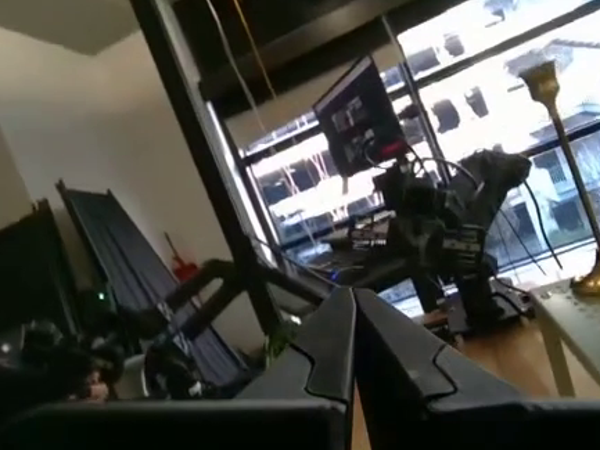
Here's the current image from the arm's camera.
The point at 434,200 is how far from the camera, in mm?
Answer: 622mm.
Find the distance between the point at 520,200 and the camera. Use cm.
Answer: 341.6cm.
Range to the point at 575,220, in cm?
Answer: 331.0cm.
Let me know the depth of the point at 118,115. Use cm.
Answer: 392.1cm.
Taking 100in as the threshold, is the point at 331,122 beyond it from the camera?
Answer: Nope.
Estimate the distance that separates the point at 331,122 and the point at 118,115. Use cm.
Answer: 286.0cm.
